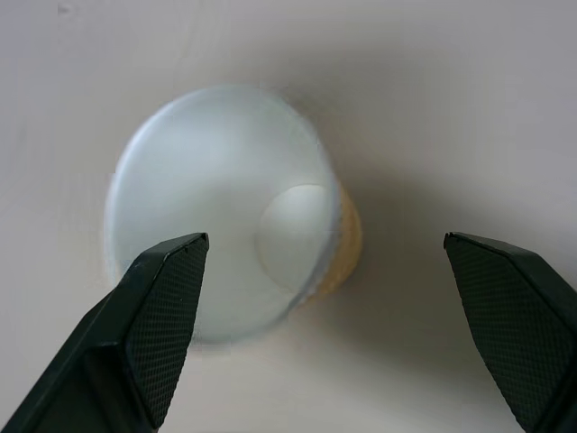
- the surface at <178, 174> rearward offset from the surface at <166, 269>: 5.9 cm
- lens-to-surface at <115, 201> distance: 12.5 cm
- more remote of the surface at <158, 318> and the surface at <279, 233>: the surface at <279, 233>
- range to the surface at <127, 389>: 6.1 cm
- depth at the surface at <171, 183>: 13.4 cm
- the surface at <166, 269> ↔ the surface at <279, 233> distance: 10.4 cm
